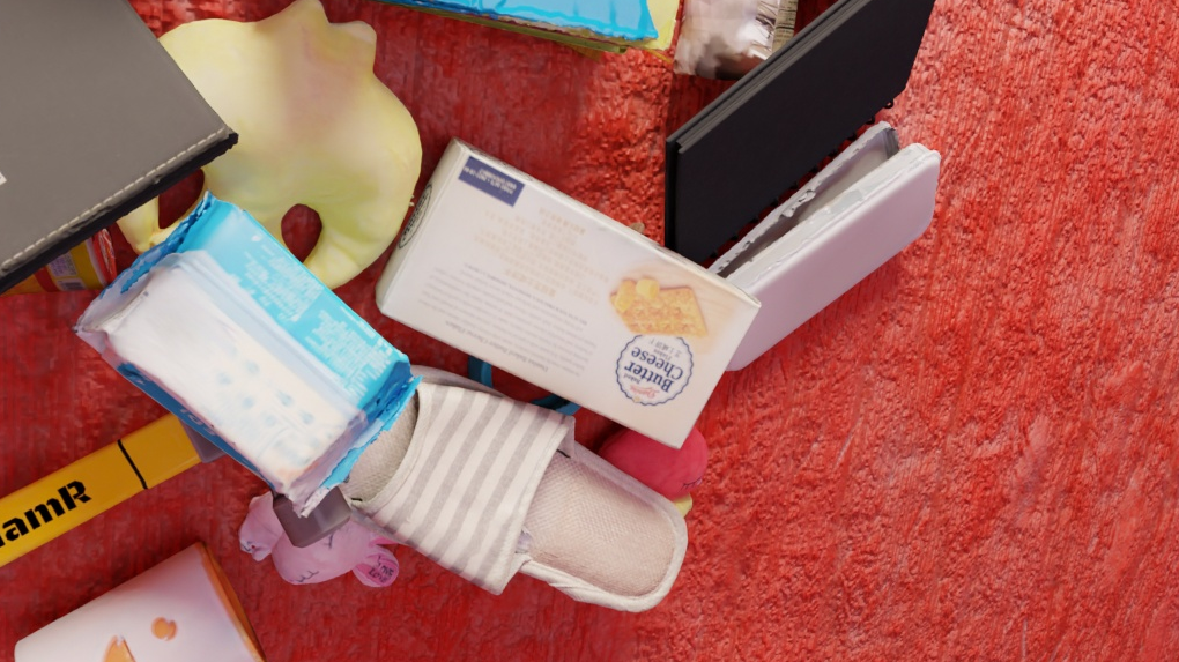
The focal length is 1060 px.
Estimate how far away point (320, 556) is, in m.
0.611
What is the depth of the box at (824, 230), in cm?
75.0
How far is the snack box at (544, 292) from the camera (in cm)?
63.1
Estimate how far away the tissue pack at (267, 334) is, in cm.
51.1
